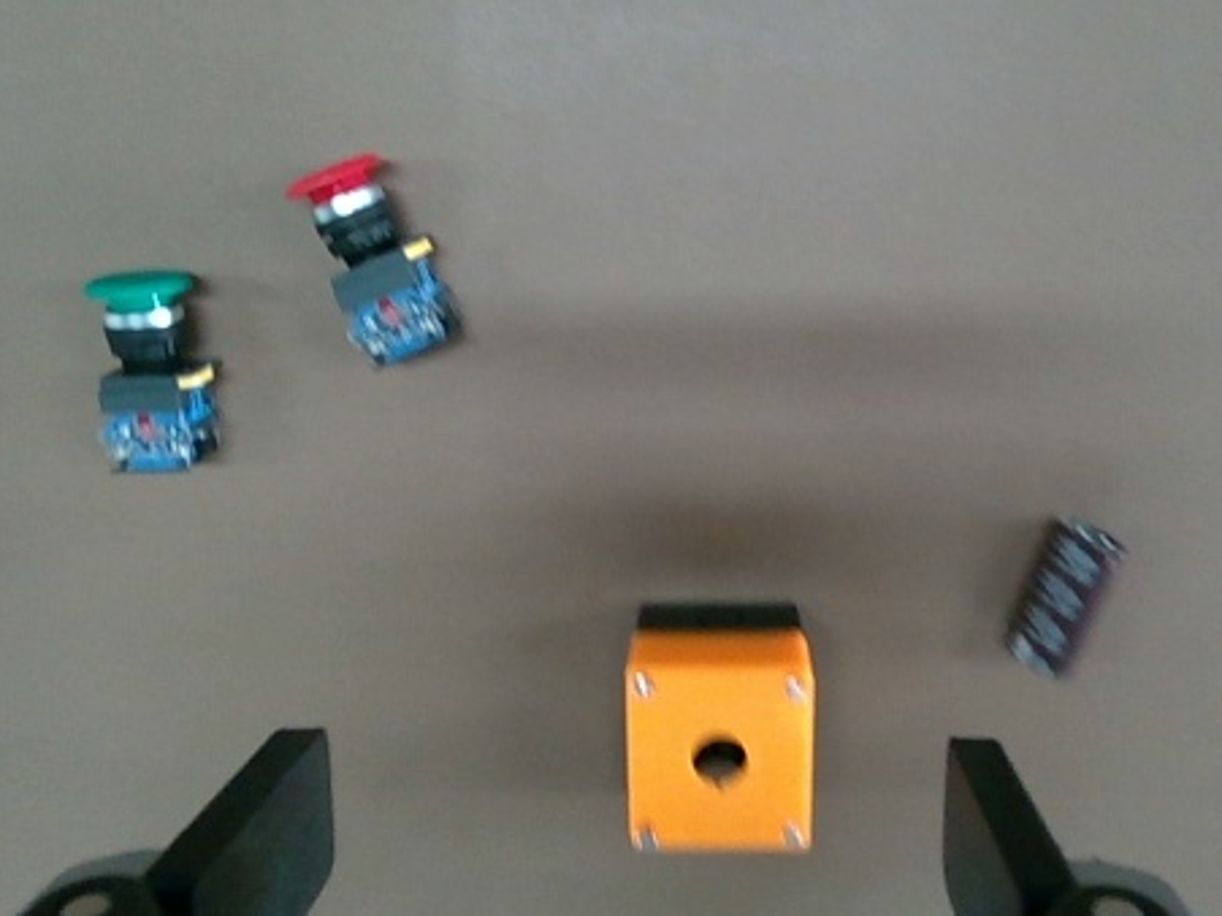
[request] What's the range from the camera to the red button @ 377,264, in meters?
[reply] Depth: 0.403 meters.
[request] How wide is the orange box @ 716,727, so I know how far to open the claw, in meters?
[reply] Approximately 0.074 meters.
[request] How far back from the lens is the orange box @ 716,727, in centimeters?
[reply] Looks like 40.9 centimeters.
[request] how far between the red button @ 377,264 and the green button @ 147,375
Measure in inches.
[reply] Straight line: 4.1 inches.
